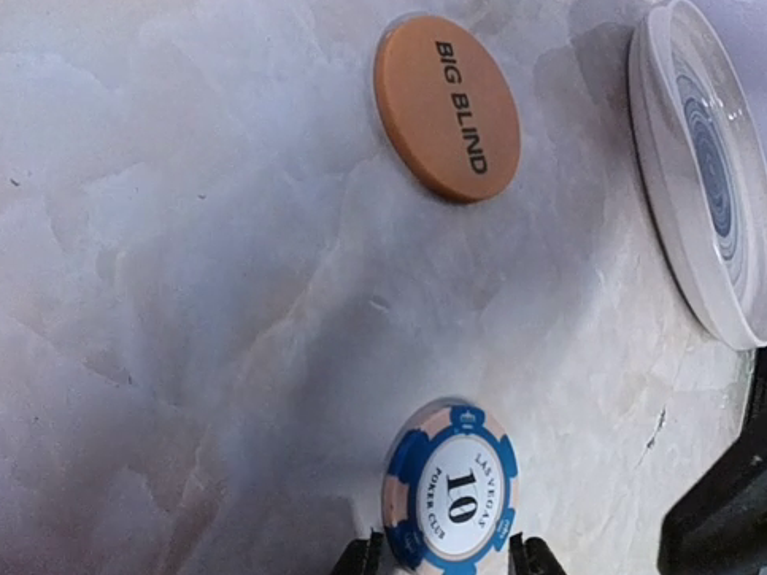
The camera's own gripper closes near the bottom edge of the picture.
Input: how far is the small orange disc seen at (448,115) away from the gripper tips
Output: I'd put it at 0.097 m.
